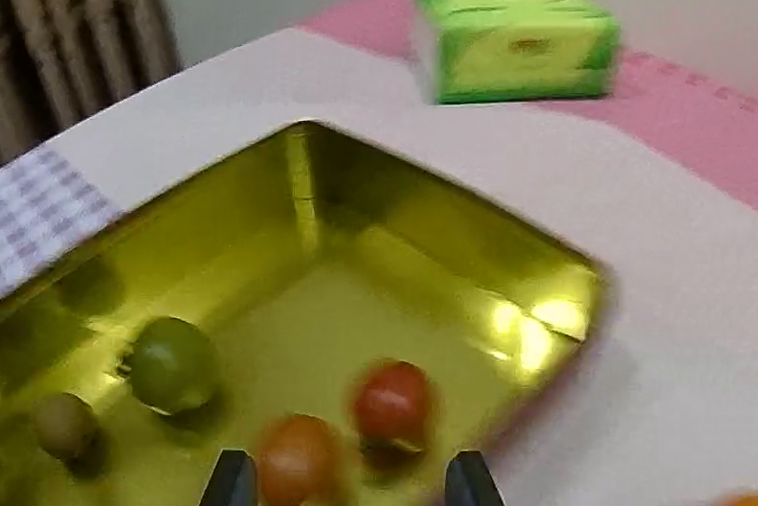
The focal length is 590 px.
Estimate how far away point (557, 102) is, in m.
0.370
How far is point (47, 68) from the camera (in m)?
0.916
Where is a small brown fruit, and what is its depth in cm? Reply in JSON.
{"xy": [64, 424], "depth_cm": 20.0}
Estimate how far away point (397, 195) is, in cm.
26.2
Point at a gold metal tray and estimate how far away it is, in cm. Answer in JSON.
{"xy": [450, 211], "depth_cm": 24.0}
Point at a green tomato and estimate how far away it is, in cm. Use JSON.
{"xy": [174, 361], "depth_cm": 20.8}
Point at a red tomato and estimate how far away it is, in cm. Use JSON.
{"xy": [394, 400], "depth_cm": 19.2}
